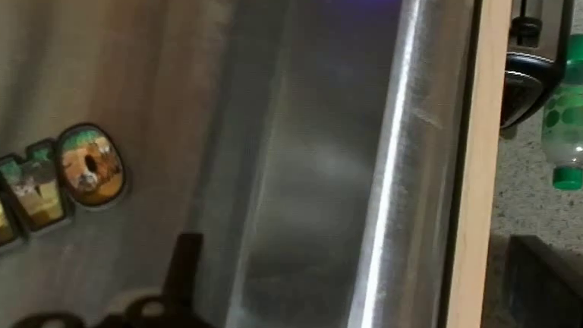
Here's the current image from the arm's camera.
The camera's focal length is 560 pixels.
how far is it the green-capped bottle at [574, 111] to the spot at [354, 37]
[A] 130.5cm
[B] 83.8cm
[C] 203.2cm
B
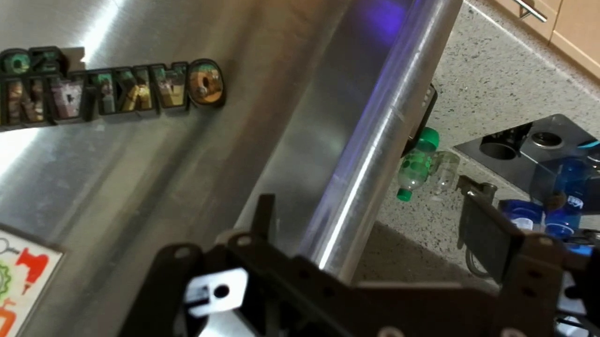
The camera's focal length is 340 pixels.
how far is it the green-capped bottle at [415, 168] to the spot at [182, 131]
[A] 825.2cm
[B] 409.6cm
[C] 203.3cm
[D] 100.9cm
D
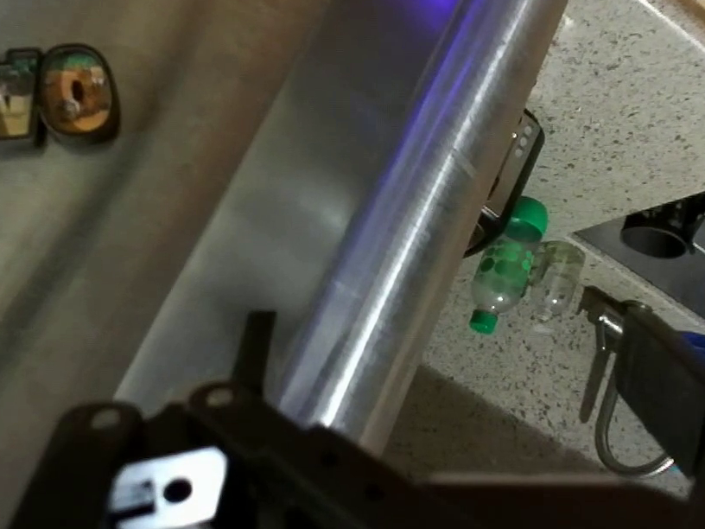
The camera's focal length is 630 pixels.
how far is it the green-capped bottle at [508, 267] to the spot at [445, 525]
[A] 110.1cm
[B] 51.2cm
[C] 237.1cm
A
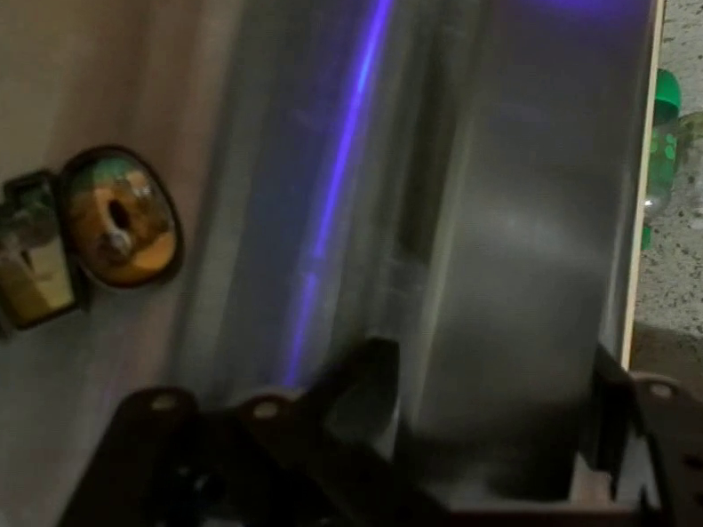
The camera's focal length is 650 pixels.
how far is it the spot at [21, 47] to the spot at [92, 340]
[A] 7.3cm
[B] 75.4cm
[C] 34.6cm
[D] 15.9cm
A
